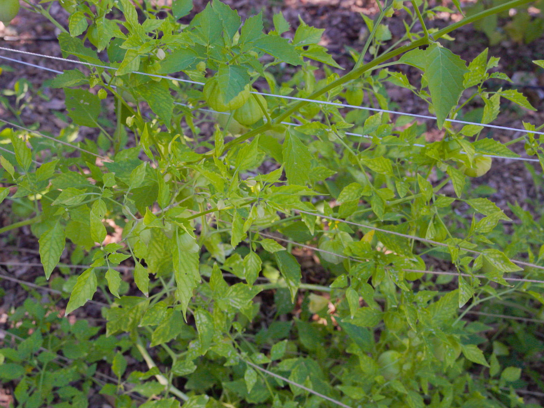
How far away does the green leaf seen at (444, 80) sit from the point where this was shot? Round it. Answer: 57 centimetres
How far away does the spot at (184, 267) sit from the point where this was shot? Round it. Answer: 64 centimetres
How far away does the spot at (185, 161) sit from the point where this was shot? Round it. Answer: 71 centimetres
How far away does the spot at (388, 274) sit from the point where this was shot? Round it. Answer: 81 centimetres
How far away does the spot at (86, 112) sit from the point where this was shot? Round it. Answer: 84 centimetres
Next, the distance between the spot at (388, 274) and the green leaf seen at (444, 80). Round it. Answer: 32 centimetres
